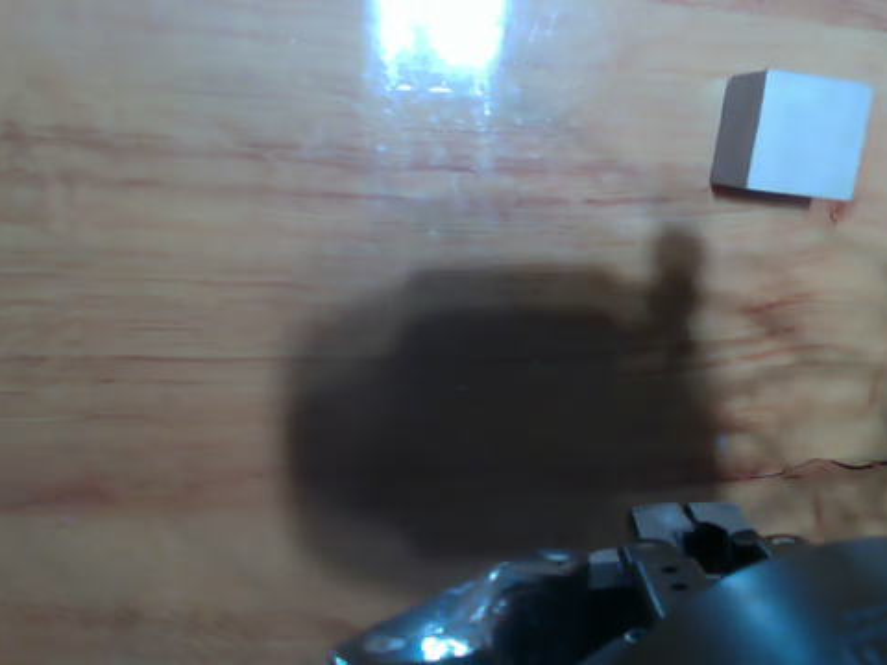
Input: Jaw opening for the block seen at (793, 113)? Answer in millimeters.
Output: My estimate is 63 mm.
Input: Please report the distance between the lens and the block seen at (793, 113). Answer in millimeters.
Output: It's 359 mm away.
